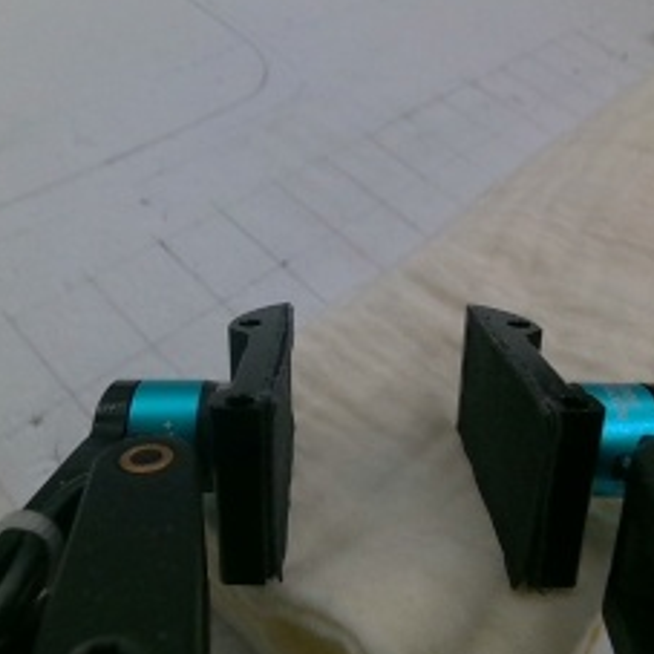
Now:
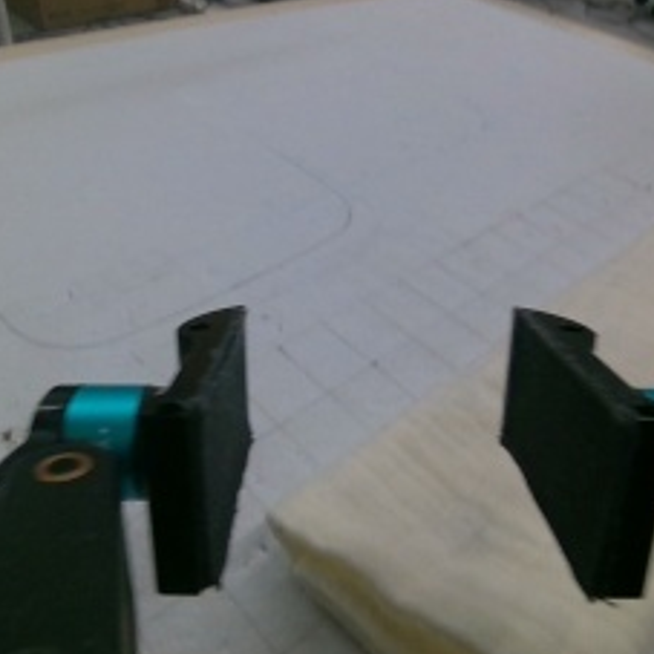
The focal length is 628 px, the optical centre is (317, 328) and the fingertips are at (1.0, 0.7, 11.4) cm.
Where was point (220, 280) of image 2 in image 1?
[89, 153]
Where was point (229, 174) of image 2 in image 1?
[113, 17]
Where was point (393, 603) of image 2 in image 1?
[292, 601]
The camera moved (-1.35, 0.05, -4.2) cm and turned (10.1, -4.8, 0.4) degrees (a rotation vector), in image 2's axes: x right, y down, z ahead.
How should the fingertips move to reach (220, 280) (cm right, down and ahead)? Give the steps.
Match in image 1: (89, 153)
Lens distortion: small
Without the rotation = (89, 153) rotated by (-10.1, 4.8, -0.4) degrees = (152, 272)
Disparity in x = 152 − 220 = -68 px
Pixels from centre = 152 − 317 = -165 px
Depth = (focal length × move right − pixels from centre × move ahead) / disparity = (628 × (-1.35) − (-165) × (-4.2)) / (-68) = (-847.8 − 693) / (-68) = -1540.8 / (-68) = 22.7 cm
Right of the camera = (x − centre x) × depth / focal length = (220 − 317) × 22.7 / 628 = -3.5 cm
Down from the camera = (y − centre y) × depth / focal length = (280 − 328) × 22.7 / 628 = -1.7 cm
Offset = (right, down, depth) − fingertips = (-3.5, -1.7, 22.7) − (1.0, 0.7, 11.4) = (-4.5, -2.4, 11.3) cm
Between the fingers? no
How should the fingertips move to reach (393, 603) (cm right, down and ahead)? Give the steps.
Match in image 1: (292, 601)
Lens distortion: small
Without the rotation = (292, 601) rotated by (-10.1, 4.8, -0.4) degrees = (347, 745)
Disparity in y = 745 − 603 = 142 px
Pixels from centre = 745 − 328 = 417 px
Depth = (focal length × move down − pixels from centre × move ahead) / disparity = (628 × 0.05 − 417 × (-4.2)) / 142 = (31.4 − (-1751.4)) / 142 = 1782.8 / 142 = 12.6 cm
Right of the camera = (x − centre x) × depth / focal length = (393 − 317) × 12.6 / 628 = 1.5 cm
Down from the camera = (y − centre y) × depth / focal length = (603 − 328) × 12.6 / 628 = 5.5 cm
Offset = (right, down, depth) − fingertips = (1.5, 5.5, 12.6) − (1.0, 0.7, 11.4) = (0.5, 4.8, 1.2) cm
Between the fingers? no
